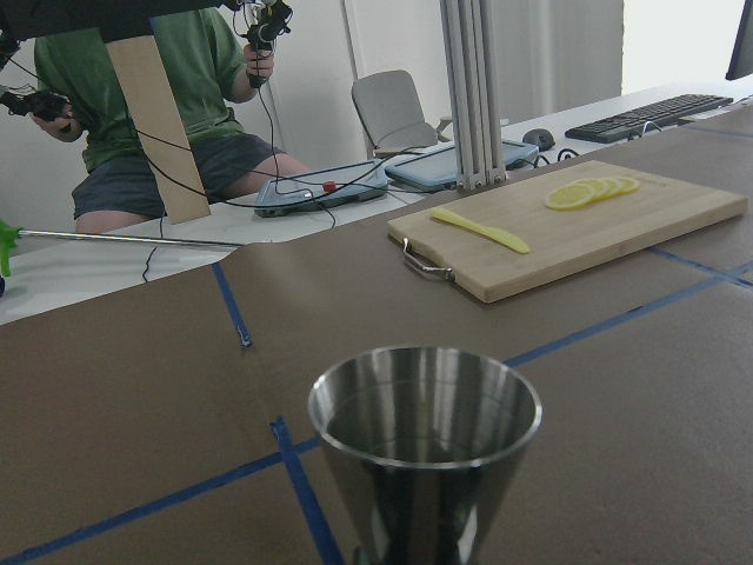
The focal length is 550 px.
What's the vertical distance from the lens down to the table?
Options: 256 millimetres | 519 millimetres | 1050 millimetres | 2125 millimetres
256 millimetres
